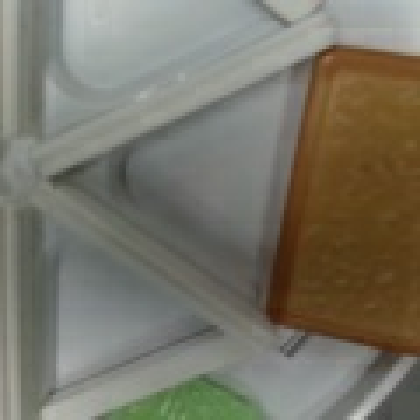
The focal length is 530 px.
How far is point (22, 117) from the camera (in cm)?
14.1
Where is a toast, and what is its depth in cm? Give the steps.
Position in the image: (355, 197)
Edge pixels: (343, 50), (343, 337)
Size in pixels = 337 − 50 = 287 px
Physical size ≈ 8.2 cm
Distance = focal length × physical size ÷ size in pixels = 530 × 8.2 ÷ 287 = 15.1 cm
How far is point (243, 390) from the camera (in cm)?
18.7
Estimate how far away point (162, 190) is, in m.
0.164
